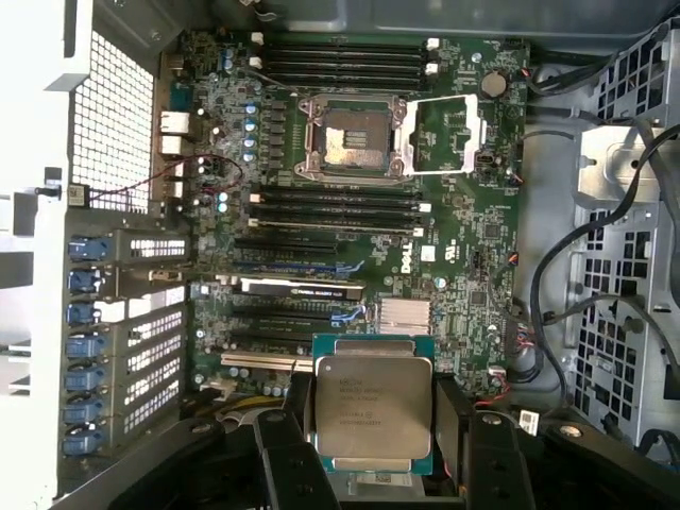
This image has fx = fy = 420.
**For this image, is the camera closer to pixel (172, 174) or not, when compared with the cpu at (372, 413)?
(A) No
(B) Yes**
(A) No

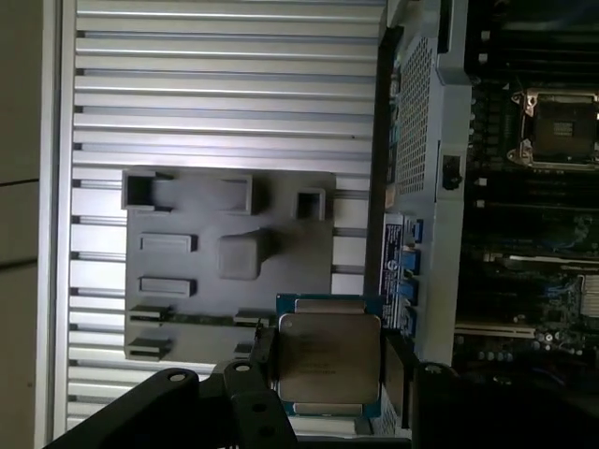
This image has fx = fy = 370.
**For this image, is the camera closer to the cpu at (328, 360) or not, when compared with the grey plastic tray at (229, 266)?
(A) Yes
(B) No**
(A) Yes

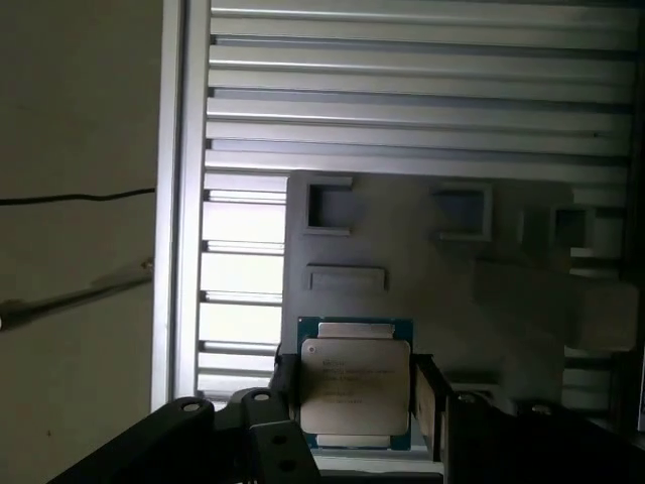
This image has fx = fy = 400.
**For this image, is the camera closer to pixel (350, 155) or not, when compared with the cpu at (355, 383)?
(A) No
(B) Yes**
(A) No

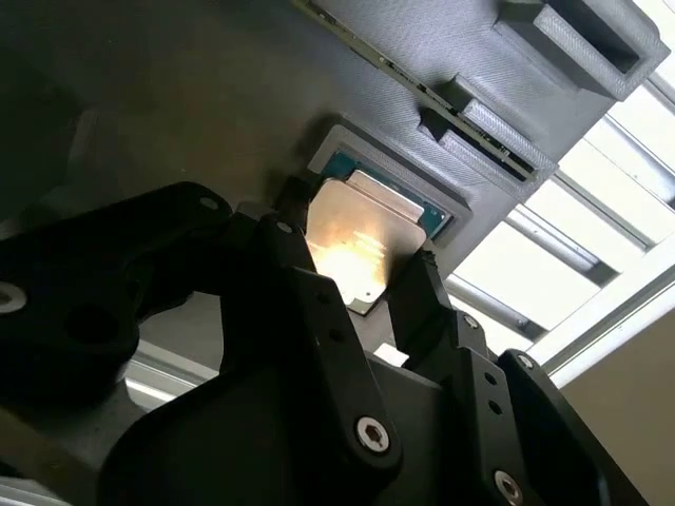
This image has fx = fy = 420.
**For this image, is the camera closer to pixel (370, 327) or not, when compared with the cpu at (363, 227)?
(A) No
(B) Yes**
(A) No

